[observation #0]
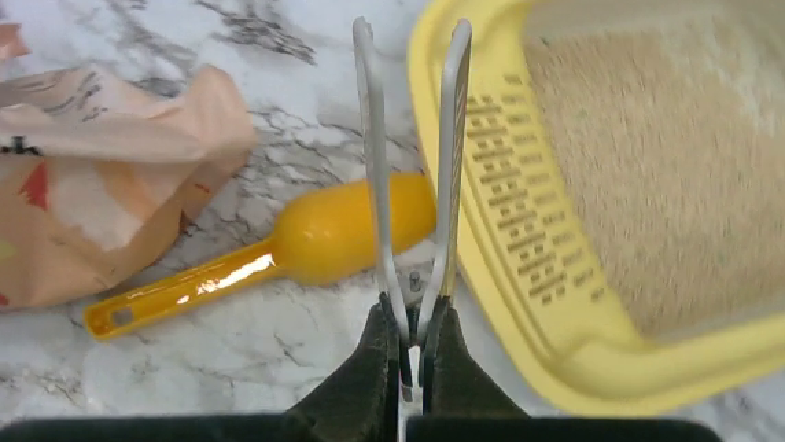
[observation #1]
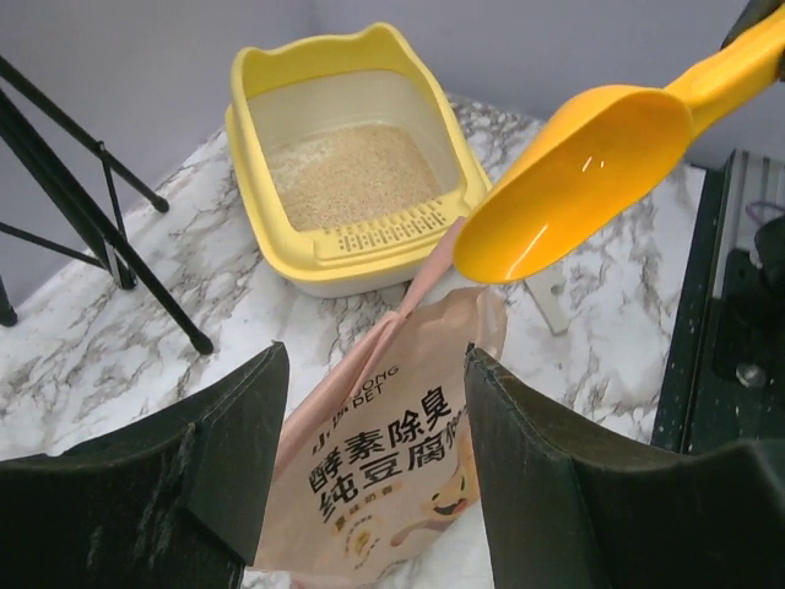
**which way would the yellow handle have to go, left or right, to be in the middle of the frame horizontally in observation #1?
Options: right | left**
left

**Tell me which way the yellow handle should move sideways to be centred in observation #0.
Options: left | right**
right

